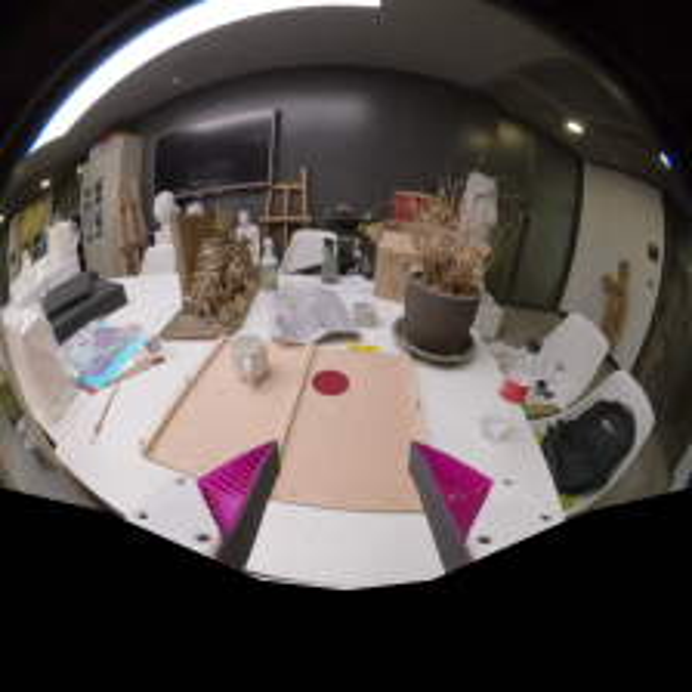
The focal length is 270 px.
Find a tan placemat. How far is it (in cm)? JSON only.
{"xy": [350, 434], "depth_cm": 51.4}
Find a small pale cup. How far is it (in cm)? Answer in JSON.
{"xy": [251, 359], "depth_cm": 57.3}
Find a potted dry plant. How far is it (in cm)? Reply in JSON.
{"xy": [443, 304], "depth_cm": 64.6}
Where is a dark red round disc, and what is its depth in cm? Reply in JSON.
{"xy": [332, 381], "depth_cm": 64.0}
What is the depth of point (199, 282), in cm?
80.9
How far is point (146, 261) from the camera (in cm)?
167.9
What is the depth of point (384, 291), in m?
1.070
